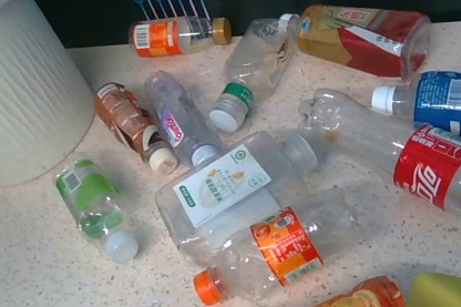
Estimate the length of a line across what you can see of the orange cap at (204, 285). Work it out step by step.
Real span ≈ 2.9 cm
Opposite edges: (199, 274), (214, 304)
Span in pixels = sqrt((214 - 199)^2 + (304 - 274)^2) = 34 px
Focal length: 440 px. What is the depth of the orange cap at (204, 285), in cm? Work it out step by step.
Depth = focal length * real span / span in pixels = 440 * 2.9 / 34 = 37.5 cm
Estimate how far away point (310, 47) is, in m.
0.542
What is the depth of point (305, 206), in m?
0.376
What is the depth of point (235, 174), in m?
0.434
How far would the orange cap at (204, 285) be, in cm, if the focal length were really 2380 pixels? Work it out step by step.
Depth = focal length * real span / span in pixels = 2380 * 2.9 / 34 = 203.0 cm
